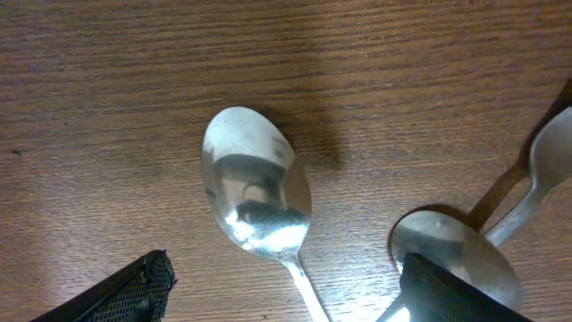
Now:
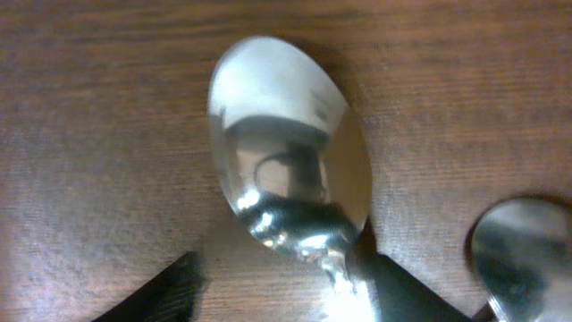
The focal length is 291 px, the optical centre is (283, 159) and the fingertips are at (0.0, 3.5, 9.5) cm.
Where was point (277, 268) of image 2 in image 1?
[254, 265]
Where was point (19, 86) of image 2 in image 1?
[69, 144]
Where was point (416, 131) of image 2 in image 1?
[346, 166]
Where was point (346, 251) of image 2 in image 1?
[298, 251]
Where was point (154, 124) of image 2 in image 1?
[163, 166]
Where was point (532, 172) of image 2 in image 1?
[428, 192]
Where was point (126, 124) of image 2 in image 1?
[144, 167]
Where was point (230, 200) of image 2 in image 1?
[217, 217]
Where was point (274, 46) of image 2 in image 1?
[246, 114]
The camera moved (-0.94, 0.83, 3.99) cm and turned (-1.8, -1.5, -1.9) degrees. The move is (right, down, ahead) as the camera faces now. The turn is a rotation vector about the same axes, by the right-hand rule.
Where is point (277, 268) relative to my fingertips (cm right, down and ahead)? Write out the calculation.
Match in image 1: (254, 265)
Lens distortion: small
Without the rotation = (254, 265) rotated by (1.8, 1.5, 1.9) degrees = (259, 254)
Disparity in x = 259 - 277 = -18 px
Pixels from centre = 259 - 283 = -24 px
Depth = (focal length * move right - pixels from centre * move ahead) / disparity = (291 * (-0.94) - (-24) * 3.99) / (-18) = (-273.54 - (-95.76)) / (-18) = -177.78 / (-18) = 9.9 cm
Right of the camera = (x - centre x) * depth / focal length = (277 - 283) * 9.9 / 291 = -0.2 cm
Down from the camera = (y - centre y) * depth / focal length = (268 - 159) * 9.9 / 291 = 3.7 cm
From the fingertips = (right, down, depth) - fingertips = (-0.2, 3.7, 9.9) - (0.0, 3.5, 9.5) = (-0.2, 0.2, 0.4) cm
Would the fingertips close on that exact spot? yes
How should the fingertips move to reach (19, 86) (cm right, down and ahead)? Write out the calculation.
Match in image 1: (69, 144)
Lens distortion: small
Without the rotation = (69, 144) rotated by (1.8, 1.5, 1.9) degrees = (81, 128)
Disparity in x = 81 - 19 = 62 px
Pixels from centre = 81 - 283 = -202 px
Depth = (focal length * move right - pixels from centre * move ahead) / disparity = (291 * (-0.94) - (-202) * 3.99) / 62 = (-273.54 - (-805.98)) / 62 = 532.44 / 62 = 8.6 cm
Right of the camera = (x - centre x) * depth / focal length = (19 - 283) * 8.6 / 291 = -7.8 cm
Down from the camera = (y - centre y) * depth / focal length = (86 - 159) * 8.6 / 291 = -2.2 cm
From the fingertips = (right, down, depth) - fingertips = (-7.8, -2.2, 8.6) - (0.0, 3.5, 9.5) = (-7.8, -5.7, -0.9) cm
Would the fingertips close on that exact spot? no
